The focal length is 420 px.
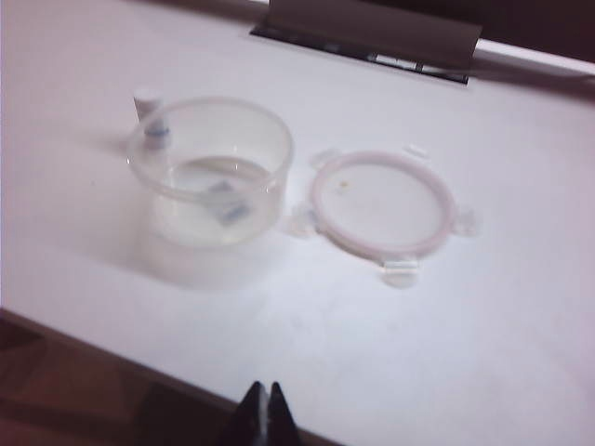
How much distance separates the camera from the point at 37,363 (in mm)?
1060

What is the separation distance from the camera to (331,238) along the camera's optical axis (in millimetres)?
430

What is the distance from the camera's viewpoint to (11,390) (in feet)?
3.329

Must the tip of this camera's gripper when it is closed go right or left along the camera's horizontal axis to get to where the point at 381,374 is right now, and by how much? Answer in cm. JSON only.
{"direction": "right", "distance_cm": 7.1}

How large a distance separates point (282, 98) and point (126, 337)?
15.31 inches

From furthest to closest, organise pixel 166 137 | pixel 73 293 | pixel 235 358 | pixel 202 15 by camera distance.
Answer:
pixel 202 15 > pixel 166 137 > pixel 73 293 > pixel 235 358

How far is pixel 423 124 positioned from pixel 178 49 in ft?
1.311

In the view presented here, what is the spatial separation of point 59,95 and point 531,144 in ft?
2.072

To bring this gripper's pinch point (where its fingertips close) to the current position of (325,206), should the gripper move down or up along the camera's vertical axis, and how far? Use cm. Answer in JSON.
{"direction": "up", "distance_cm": 5.3}

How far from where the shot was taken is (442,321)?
37.3cm

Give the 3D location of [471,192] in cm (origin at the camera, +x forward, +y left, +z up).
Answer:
(49.1, -19.6, 3.3)

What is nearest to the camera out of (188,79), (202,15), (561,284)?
(561,284)

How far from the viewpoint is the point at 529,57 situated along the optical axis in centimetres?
72.7

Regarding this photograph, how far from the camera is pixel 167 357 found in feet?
1.095

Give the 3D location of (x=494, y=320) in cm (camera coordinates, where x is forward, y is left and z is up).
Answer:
(37.8, -17.0, -8.8)

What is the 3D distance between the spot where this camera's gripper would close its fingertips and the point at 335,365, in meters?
0.258

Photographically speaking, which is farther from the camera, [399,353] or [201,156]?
[201,156]

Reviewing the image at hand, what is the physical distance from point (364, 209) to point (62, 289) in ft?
0.977

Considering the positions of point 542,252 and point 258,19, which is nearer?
point 542,252

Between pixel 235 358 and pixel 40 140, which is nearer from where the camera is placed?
pixel 235 358

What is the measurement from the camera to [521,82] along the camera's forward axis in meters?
0.680

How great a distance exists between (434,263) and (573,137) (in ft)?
1.090

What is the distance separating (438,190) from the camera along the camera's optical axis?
19.19 inches

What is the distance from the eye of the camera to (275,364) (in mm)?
336

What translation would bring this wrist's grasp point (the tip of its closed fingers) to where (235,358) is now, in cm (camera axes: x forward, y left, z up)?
(24.1, 4.5, -7.2)

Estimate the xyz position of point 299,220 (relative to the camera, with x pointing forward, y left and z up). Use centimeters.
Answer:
(44.2, 0.3, 0.1)

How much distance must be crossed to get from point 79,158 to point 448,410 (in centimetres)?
45.3
